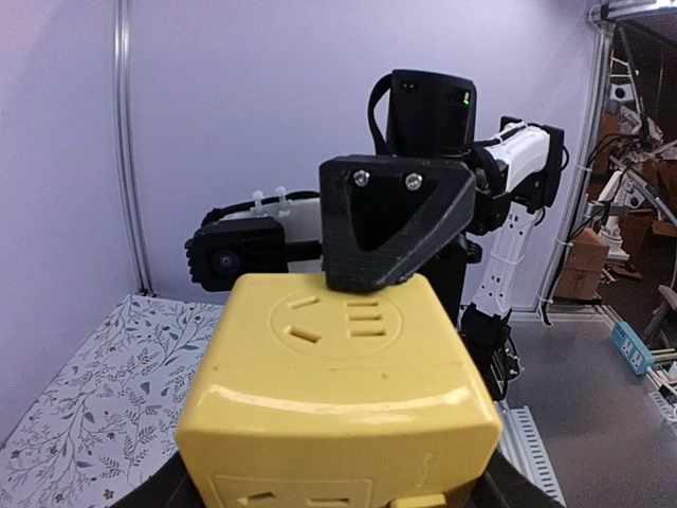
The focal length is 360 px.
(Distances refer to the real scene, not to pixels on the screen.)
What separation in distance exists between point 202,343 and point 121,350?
0.173 metres

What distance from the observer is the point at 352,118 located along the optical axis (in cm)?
67.6

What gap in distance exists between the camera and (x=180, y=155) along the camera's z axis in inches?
28.51

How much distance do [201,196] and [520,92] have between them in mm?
720

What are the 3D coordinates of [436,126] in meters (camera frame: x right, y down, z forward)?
(0.063, -0.076, 0.212)

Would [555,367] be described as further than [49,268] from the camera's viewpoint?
Yes

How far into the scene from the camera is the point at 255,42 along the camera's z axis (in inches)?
24.51

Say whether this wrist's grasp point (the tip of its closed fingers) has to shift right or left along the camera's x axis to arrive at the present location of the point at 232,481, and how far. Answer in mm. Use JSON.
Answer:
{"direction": "left", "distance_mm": 20}

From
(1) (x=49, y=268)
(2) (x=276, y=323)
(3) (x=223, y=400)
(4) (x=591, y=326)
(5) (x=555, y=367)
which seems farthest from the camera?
(4) (x=591, y=326)

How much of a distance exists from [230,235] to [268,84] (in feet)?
1.892

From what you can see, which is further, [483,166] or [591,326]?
[591,326]

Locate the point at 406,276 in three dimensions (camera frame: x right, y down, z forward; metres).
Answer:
(0.020, 0.008, 0.102)

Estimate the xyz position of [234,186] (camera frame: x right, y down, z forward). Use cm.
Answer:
(-21.7, -13.2, 74.8)

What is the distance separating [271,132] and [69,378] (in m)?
0.629

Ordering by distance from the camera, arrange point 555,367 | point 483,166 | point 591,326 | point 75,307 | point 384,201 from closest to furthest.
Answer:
point 384,201
point 483,166
point 75,307
point 555,367
point 591,326

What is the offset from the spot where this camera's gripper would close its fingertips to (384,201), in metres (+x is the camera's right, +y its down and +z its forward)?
(0.020, -0.072, 0.055)

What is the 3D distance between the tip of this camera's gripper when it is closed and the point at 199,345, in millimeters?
645

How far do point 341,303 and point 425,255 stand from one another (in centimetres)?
3.7

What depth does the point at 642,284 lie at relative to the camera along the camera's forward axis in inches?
97.91

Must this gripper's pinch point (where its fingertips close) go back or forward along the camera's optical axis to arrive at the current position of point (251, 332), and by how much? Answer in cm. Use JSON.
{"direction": "back", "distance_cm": 1.7}

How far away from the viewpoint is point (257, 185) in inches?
29.31

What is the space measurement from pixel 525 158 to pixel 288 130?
47.5 centimetres

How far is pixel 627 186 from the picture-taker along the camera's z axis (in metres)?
0.712

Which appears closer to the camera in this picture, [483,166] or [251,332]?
[251,332]

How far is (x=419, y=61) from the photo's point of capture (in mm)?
622

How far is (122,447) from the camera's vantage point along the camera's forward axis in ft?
1.393

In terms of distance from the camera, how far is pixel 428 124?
0.212m
